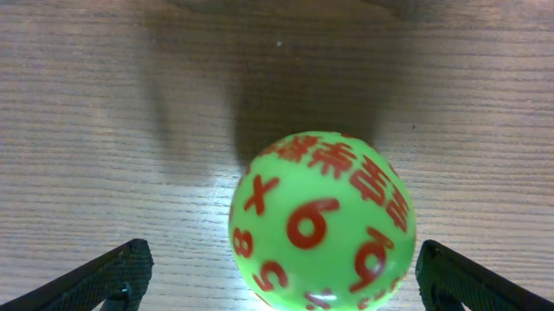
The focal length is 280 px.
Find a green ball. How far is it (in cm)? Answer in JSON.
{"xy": [322, 218], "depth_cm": 7.7}
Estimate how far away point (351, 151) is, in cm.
8.8
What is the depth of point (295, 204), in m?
0.08
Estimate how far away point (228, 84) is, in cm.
12.4
